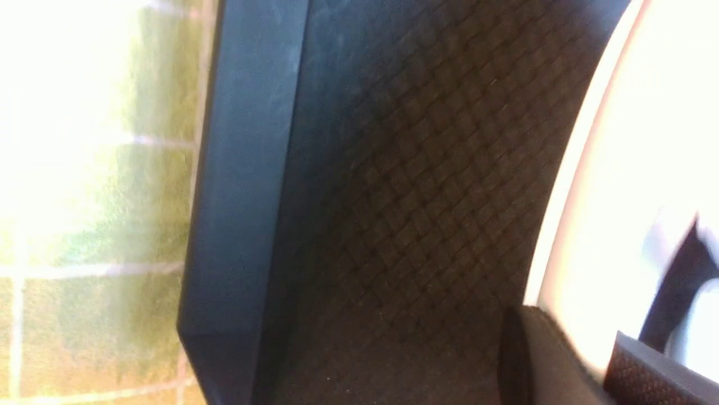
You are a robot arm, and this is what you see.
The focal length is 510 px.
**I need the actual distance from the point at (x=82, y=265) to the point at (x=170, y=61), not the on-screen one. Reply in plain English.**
Roughly 6.8 cm in a straight line.

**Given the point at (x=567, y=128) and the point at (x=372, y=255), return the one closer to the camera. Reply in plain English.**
The point at (x=372, y=255) sits closer.

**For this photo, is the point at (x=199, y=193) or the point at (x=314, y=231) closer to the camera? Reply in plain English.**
That's the point at (x=199, y=193).

